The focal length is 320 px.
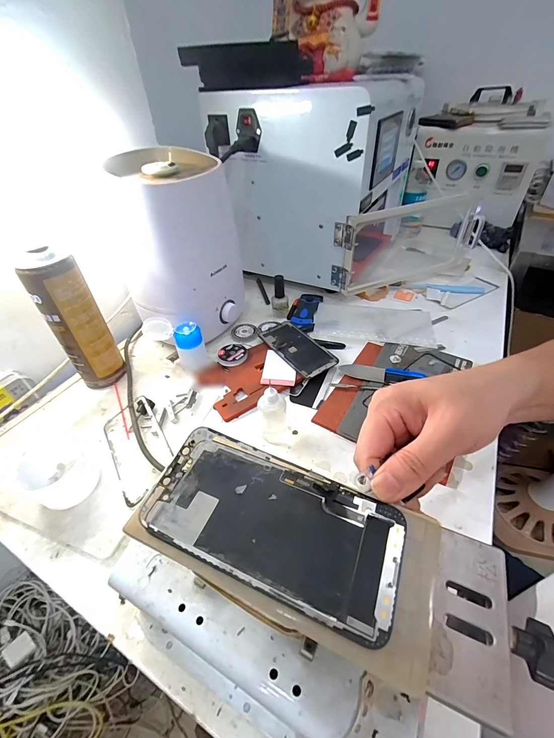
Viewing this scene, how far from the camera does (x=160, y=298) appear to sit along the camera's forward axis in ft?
1.55

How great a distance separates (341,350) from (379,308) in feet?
0.41

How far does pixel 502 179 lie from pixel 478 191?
0.05 m

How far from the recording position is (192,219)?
0.44 metres

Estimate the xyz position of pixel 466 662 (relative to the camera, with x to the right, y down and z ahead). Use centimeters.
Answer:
(8.5, 13.2, 14.4)

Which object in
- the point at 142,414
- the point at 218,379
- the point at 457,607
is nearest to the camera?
the point at 457,607

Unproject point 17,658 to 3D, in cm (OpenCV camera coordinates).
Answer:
(-48.4, 54.0, 59.9)

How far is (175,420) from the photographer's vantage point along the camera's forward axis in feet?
1.41

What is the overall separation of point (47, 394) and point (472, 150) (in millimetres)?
1029

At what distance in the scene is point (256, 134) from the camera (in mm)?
527

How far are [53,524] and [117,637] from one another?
0.441 feet

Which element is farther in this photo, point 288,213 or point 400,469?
point 288,213

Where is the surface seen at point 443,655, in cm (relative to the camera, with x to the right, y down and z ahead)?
(7.6, 13.1, 14.6)

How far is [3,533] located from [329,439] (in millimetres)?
373

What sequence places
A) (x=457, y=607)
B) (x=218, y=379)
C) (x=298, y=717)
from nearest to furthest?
(x=457, y=607)
(x=298, y=717)
(x=218, y=379)

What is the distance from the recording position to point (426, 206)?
57.5cm

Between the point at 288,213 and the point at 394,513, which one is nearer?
the point at 394,513

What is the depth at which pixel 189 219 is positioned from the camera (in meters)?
0.44

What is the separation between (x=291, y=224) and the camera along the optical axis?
604mm

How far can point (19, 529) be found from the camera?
0.34 metres

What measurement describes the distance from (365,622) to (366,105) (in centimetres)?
55.8

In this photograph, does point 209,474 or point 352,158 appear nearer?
point 209,474

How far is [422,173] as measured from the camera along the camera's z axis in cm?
78.3
